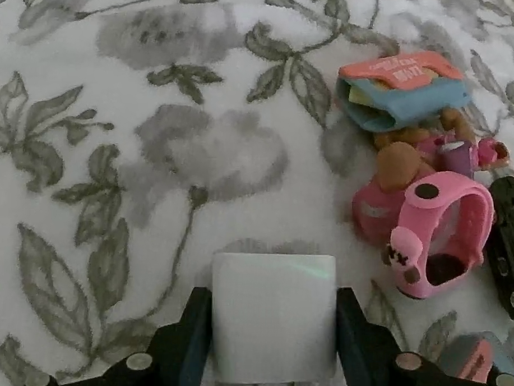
If the photo is flipped horizontally, on which side of the pink watch seen at 443,194 would the white charger block seen at 272,303 appear: left or right? Answer in JSON.
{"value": "right"}
To start with the leftmost of the two items in the image, which should the arm pick up, the pink watch seen at 443,194 or the white charger block seen at 272,303? Answer in JSON.
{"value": "the white charger block"}
Viewed upside down, would the white charger block seen at 272,303 look higher in the photo than the pink watch seen at 443,194? Answer in JSON.
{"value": "yes"}
